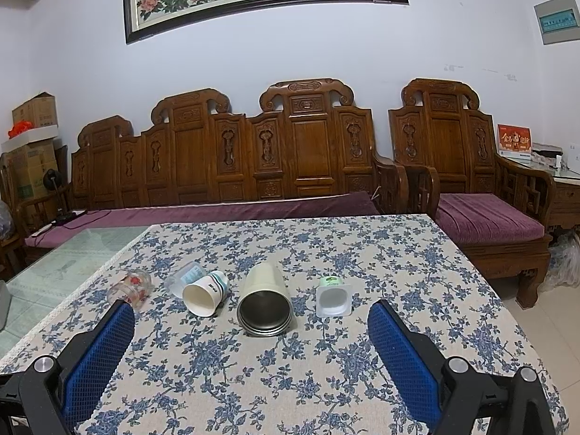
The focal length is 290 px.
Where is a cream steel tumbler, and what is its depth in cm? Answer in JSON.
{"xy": [266, 300], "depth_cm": 47.1}
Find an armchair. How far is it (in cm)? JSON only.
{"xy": [483, 189], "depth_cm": 126.4}
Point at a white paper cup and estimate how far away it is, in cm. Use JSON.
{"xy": [204, 292], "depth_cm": 51.1}
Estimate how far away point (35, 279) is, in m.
0.732
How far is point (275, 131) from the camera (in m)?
1.553
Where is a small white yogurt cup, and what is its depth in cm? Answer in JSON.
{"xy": [331, 294], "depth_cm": 47.4}
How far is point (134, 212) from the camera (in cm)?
169.1
